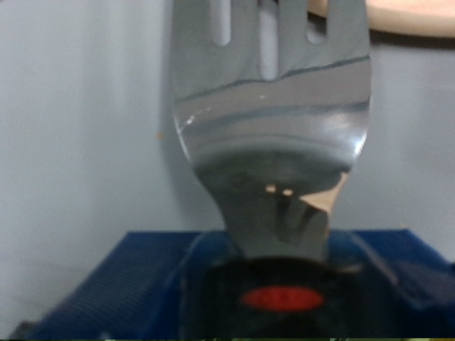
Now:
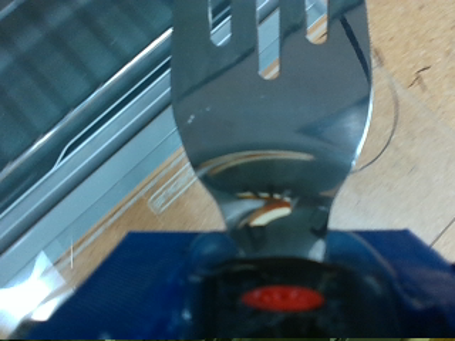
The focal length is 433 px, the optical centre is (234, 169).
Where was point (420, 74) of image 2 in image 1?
out of view
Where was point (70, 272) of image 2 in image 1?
out of view
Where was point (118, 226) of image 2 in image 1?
out of view
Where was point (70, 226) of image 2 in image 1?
out of view
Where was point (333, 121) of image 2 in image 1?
moved
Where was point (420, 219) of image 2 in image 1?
out of view
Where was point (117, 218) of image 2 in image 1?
out of view
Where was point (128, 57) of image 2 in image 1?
out of view
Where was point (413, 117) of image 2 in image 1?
out of view
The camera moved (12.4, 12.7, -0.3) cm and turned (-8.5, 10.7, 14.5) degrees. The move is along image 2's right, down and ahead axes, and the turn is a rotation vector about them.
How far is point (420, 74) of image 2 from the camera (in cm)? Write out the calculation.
Match in image 1: out of view, so can't triangulate
Estimated depth ≈ 35.5 cm
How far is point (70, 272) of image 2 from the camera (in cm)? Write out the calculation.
Match in image 1: out of view, so can't triangulate
Estimated depth ≈ 31.6 cm
